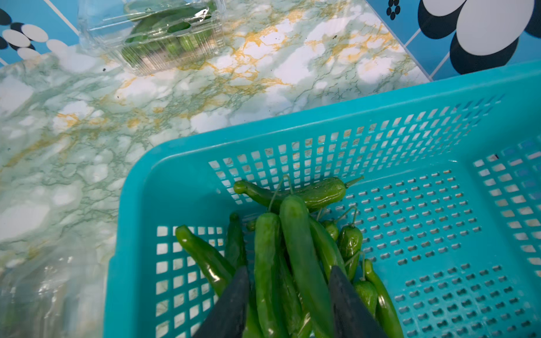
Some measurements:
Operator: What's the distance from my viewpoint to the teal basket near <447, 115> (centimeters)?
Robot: 15.2 cm
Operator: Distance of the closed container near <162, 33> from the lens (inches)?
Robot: 10.5 in
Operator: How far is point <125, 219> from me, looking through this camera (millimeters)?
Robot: 122 mm
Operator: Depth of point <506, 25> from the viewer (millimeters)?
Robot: 211 mm
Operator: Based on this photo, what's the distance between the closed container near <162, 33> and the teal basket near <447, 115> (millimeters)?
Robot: 336 mm
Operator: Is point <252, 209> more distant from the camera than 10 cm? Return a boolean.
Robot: true
